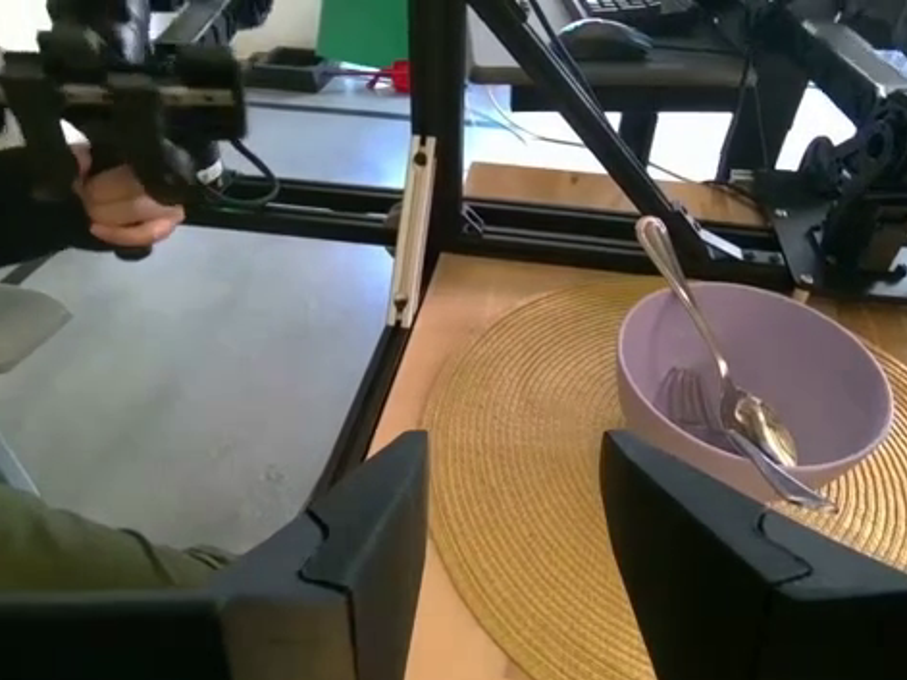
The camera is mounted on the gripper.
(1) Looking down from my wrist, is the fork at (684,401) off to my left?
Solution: no
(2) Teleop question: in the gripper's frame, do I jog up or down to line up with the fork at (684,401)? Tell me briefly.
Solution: The gripper should go down.
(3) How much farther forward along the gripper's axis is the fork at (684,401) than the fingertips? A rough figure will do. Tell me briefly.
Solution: Looks like 280 mm.
